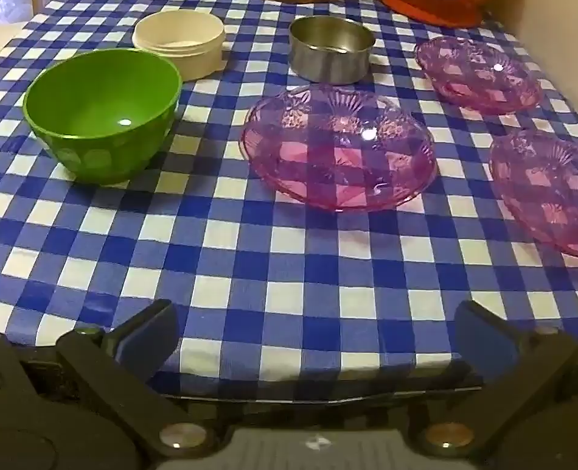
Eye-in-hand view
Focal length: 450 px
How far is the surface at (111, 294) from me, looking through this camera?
Around 32.5 cm.
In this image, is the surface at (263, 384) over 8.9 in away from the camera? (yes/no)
Yes
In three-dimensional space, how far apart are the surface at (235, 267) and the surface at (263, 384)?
About 9.6 cm apart.
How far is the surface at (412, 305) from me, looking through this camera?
34.0 cm.
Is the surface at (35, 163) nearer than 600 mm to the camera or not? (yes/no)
Yes
